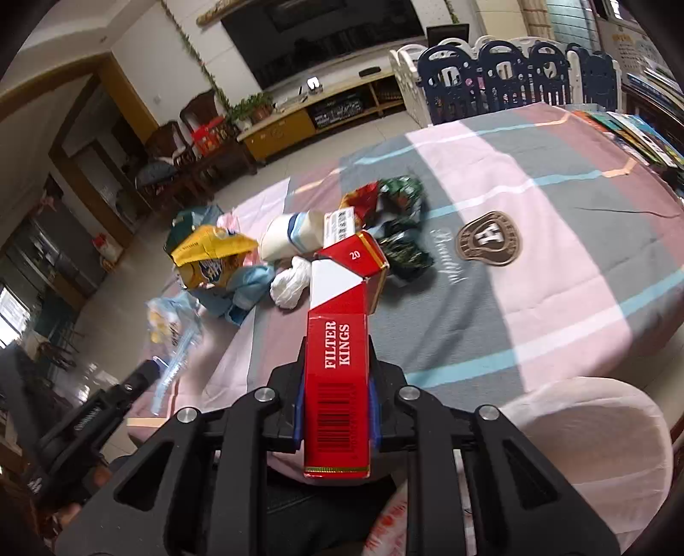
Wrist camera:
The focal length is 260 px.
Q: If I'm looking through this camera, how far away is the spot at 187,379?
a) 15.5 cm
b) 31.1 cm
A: b
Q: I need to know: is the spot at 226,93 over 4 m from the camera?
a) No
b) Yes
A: a
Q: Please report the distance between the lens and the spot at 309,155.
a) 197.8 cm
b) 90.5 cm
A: a
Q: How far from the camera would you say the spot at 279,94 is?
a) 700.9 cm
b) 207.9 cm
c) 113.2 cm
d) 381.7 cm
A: b
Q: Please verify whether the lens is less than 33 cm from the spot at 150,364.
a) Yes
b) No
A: a
